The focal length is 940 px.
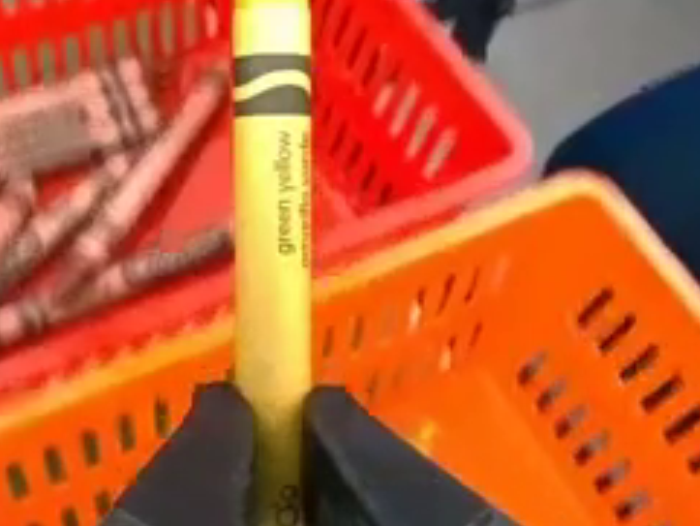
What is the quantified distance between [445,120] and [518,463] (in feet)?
0.261

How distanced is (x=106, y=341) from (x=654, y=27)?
1405mm

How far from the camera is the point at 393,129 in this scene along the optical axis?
0.232m

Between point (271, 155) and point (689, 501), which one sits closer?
point (271, 155)

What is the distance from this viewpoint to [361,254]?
182 mm

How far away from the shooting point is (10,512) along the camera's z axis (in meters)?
0.161

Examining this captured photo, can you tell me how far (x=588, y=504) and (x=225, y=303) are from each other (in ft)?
0.326

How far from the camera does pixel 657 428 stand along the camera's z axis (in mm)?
201

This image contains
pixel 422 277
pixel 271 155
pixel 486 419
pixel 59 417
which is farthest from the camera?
pixel 486 419

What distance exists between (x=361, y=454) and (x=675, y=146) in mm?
535

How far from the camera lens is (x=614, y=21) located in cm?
143.1

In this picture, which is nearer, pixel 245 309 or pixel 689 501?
pixel 245 309

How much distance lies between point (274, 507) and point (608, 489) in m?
0.156

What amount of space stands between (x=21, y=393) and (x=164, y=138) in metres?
0.103

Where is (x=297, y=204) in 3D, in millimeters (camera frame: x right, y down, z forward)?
(-6, -6, 102)

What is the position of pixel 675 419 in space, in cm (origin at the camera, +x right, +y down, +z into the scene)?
(6.3, 3.1, 19.8)

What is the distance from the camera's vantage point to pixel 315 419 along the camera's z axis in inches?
3.74

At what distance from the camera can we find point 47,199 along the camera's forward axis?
230 mm

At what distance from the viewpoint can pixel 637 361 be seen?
0.204 m

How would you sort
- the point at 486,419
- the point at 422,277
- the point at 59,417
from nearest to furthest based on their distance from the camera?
1. the point at 59,417
2. the point at 422,277
3. the point at 486,419

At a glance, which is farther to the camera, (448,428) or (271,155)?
(448,428)

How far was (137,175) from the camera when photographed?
0.231 m

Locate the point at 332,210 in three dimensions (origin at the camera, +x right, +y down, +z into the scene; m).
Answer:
(-0.006, -0.014, 0.251)
